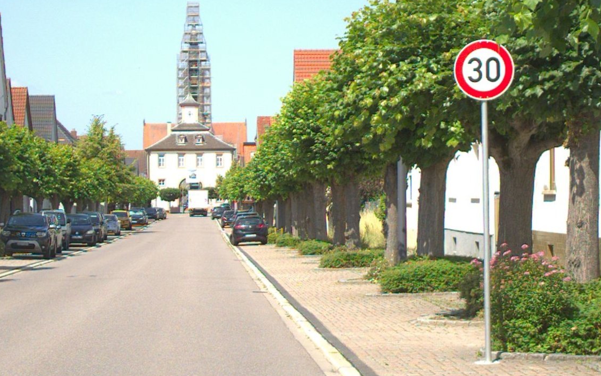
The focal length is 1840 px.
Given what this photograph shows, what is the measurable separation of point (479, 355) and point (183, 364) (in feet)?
11.0

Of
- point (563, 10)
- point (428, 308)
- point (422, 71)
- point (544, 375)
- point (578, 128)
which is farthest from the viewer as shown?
point (428, 308)

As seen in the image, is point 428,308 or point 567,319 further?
point 428,308

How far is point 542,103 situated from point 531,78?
1.62ft

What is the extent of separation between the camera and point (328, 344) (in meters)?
23.5

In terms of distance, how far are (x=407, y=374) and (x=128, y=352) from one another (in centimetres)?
414

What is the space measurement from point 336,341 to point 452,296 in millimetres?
8239

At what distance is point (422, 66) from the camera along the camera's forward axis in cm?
2393

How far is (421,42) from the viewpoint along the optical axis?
2407cm

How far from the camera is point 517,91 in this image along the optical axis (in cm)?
1835

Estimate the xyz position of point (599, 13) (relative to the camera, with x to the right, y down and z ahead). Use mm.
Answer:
(1726, -996, 10681)

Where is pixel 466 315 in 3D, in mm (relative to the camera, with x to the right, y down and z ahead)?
(2520, 1916, 27968)

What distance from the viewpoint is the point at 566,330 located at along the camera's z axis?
1857 centimetres

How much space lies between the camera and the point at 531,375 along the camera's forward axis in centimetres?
1802

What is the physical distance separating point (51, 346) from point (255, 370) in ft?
13.9

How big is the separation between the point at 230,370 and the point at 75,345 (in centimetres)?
393

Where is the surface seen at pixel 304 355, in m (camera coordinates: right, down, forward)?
(0.05, 1.96, 21.59)

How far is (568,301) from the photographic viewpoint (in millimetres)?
18580

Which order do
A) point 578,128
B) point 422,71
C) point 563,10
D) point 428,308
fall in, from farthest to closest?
point 428,308
point 422,71
point 578,128
point 563,10

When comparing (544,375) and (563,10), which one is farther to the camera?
(544,375)

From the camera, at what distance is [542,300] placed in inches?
733

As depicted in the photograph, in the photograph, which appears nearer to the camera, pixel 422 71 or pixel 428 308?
pixel 422 71

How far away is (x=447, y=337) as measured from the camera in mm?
23501
